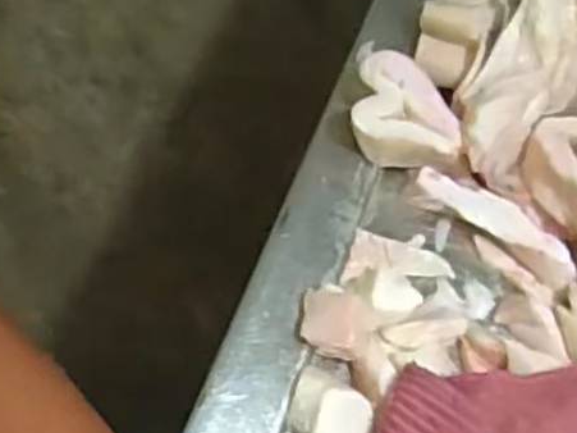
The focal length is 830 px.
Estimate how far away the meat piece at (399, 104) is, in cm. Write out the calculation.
Edges: (396, 51), (396, 169)
Actual span: about 8.2 cm
Apparent span = 169 - 51 = 118 px
Distance from the camera = focal length * actual span / apparent span = 830 * 8.2 / 118 = 57.7 cm
